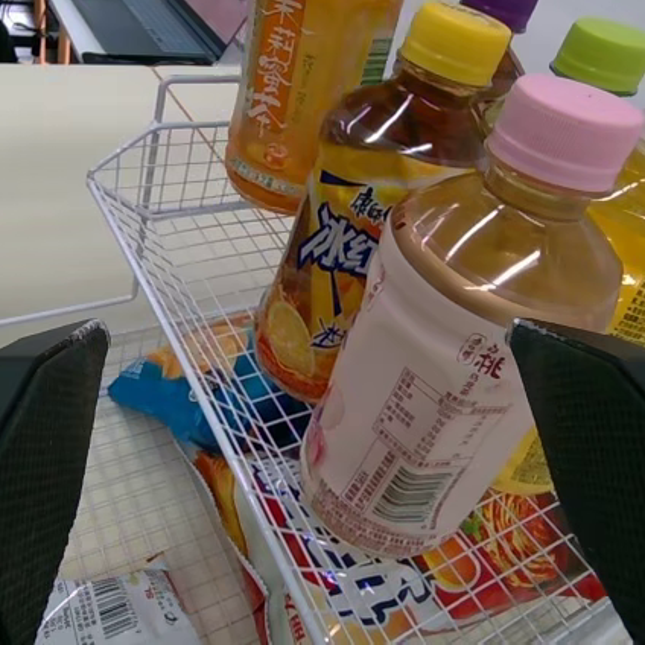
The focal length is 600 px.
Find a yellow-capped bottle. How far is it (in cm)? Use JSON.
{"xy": [402, 134], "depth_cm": 18.3}
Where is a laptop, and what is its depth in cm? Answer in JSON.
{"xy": [184, 25], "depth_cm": 123.5}
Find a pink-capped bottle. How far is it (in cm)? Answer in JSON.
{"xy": [422, 417], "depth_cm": 15.6}
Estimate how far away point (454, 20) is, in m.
0.169
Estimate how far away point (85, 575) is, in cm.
31.9
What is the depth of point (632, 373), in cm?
7.3
